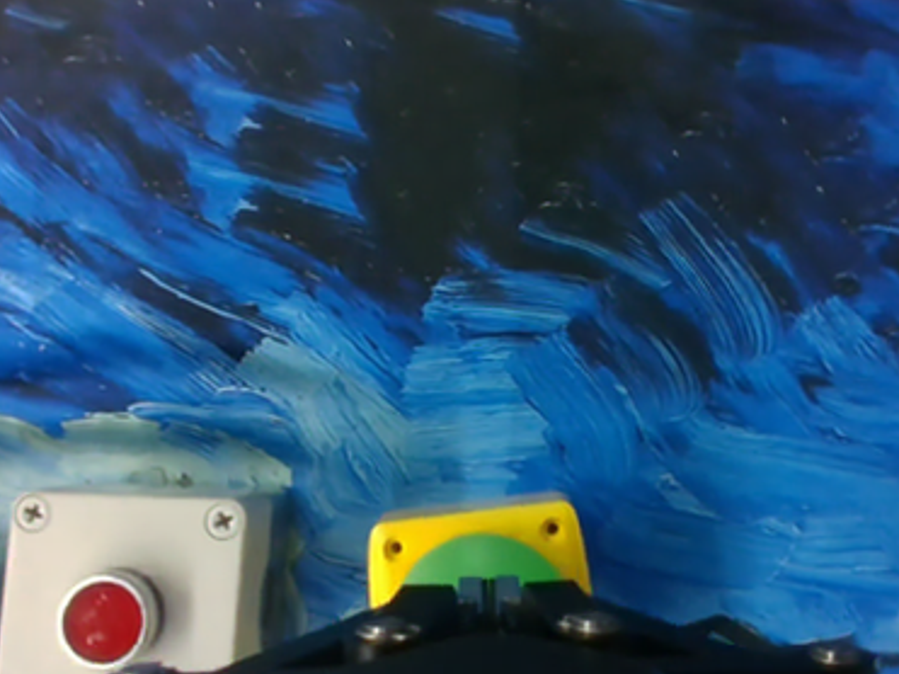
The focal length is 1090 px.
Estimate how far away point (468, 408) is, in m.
0.432
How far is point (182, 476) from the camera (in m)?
0.428
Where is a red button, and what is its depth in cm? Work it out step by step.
Location: (105, 624)
Endpoints: (63, 637), (147, 605)
Apparent span = √((147 - 63)² + (637 - 605)²) = 90 px
Real span ≈ 2.7 cm
Distance from the camera = focal length · real span / apparent span = 1090 · 2.7 / 90 = 32.7 cm
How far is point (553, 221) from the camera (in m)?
0.442
